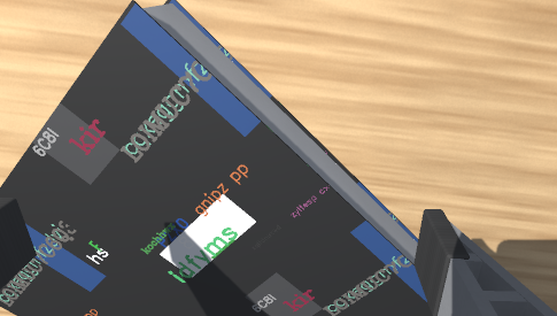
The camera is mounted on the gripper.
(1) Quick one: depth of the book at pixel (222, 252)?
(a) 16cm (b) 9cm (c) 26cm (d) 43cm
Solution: a
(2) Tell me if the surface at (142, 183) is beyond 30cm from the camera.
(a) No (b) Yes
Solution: a
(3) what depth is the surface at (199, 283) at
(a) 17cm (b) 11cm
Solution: a
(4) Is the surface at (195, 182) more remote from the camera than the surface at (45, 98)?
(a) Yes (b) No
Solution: b
